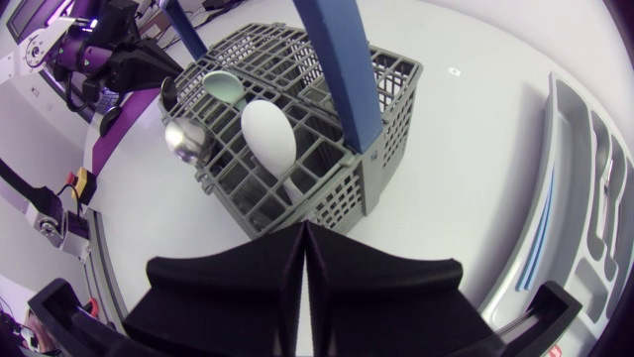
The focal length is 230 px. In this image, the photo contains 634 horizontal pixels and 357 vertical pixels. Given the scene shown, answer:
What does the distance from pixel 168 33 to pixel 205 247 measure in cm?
125.8

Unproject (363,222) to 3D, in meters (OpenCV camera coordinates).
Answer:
(0.053, 0.053, 0.207)

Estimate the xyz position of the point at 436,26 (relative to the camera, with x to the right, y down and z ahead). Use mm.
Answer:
(255, -280, 329)

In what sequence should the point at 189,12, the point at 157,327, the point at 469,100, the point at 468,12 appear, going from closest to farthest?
the point at 157,327
the point at 469,100
the point at 468,12
the point at 189,12

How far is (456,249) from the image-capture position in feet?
0.548

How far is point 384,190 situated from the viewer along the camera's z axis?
21.6 cm

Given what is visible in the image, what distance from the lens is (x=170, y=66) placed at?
208 millimetres

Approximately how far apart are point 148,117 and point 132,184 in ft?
0.644

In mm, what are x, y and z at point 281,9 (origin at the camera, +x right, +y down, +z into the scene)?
(-75, -453, 530)

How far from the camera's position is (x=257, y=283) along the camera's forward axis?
39 mm

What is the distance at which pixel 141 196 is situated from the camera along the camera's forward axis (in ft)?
1.042

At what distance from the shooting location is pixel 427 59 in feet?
0.951

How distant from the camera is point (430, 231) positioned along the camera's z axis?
0.183 metres

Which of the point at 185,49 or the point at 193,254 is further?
the point at 185,49

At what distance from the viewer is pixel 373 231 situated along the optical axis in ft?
0.655

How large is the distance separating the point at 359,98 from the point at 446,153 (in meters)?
0.179

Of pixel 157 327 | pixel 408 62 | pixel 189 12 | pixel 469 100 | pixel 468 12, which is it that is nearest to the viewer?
pixel 157 327

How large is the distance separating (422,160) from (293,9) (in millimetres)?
536

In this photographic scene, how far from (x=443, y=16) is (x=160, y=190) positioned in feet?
2.131

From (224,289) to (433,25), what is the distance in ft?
1.651

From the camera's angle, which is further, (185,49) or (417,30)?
(185,49)

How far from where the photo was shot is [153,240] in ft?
0.871

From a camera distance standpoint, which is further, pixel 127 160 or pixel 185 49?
pixel 185 49
